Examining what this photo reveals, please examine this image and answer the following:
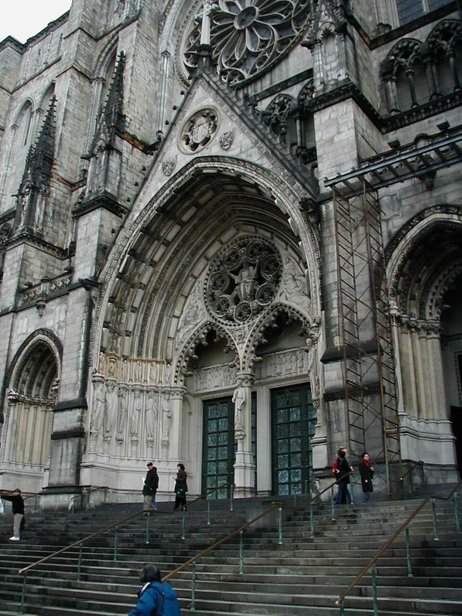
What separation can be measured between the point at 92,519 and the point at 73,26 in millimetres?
23314

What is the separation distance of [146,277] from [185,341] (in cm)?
226

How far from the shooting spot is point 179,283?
19672 millimetres

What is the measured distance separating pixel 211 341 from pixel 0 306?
8005 mm

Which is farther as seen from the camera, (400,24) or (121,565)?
(400,24)

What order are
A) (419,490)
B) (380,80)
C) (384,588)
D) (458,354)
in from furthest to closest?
(380,80)
(458,354)
(419,490)
(384,588)

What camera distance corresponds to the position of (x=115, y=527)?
12.3m

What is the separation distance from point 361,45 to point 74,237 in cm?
1193

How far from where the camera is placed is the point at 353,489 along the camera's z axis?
484 inches

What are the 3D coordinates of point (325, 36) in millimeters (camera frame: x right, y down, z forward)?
(2436, -7020, 16578)

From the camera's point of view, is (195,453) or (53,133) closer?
(195,453)

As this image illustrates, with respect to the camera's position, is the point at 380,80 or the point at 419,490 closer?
the point at 419,490

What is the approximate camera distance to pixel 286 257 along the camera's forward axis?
18.1m

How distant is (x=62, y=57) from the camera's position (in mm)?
29219

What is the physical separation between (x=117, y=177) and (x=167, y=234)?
9.34 feet

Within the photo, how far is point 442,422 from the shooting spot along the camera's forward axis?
13.5 meters

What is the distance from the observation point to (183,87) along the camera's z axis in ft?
79.8

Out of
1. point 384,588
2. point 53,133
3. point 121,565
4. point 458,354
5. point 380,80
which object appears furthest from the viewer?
point 53,133

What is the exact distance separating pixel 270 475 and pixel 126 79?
15310 mm

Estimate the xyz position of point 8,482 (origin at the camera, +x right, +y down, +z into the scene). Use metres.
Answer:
(-6.85, 5.39, 19.72)

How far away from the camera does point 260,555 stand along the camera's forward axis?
9.38m

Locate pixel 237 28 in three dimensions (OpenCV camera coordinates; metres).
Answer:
(0.22, -10.17, 23.28)

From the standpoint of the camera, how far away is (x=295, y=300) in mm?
17281
